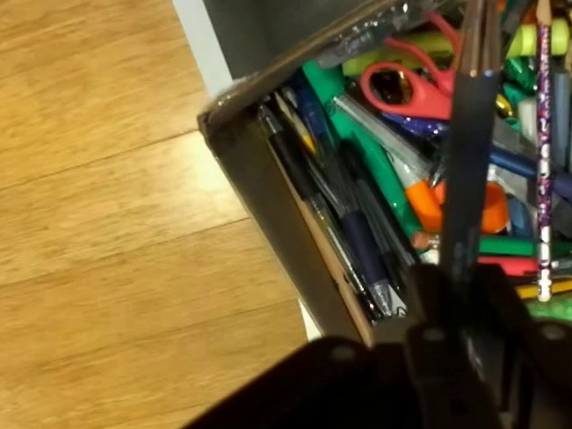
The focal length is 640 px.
So how far away from us is the spot at pixel column 557, row 339 in this picture? Reply in plain English.
Answer: 12.1cm.
How far is the spot at pixel column 309, row 207 from me, looking through this camera? Reply in plain English.
Answer: The spot at pixel column 309, row 207 sits about 34.6cm away.
Can you tell me which is farther away, the spot at pixel column 0, row 67 or the spot at pixel column 235, row 188? Reply in plain English.
Answer: The spot at pixel column 0, row 67, by depth.
